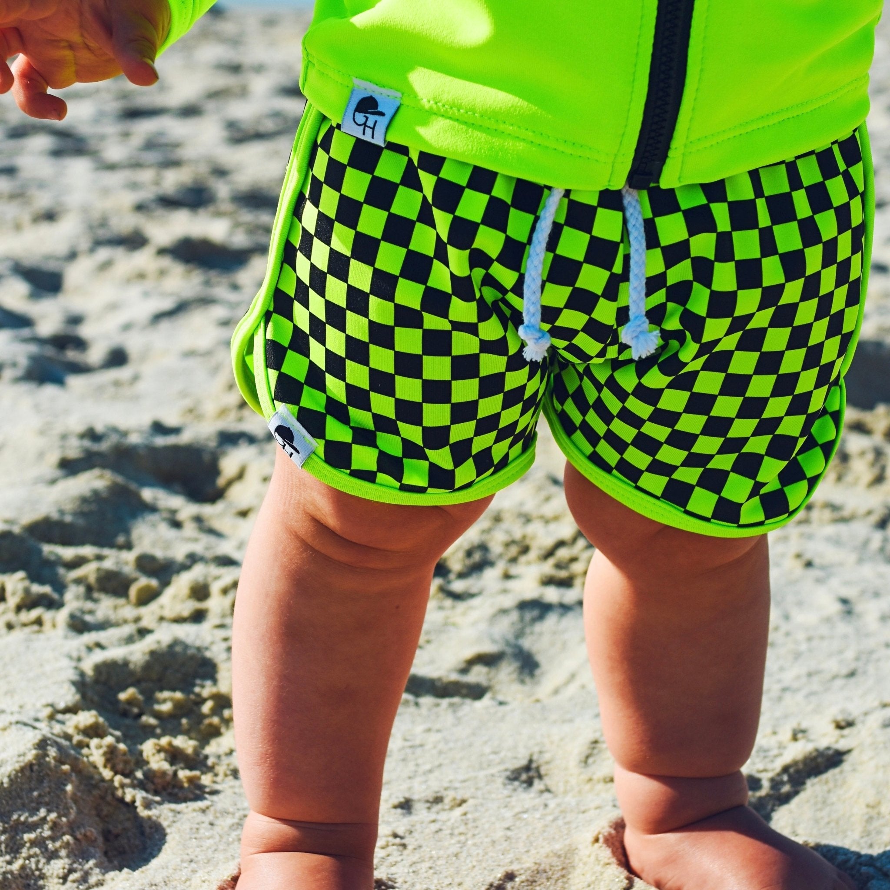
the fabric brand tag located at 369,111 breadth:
0.020 metres.
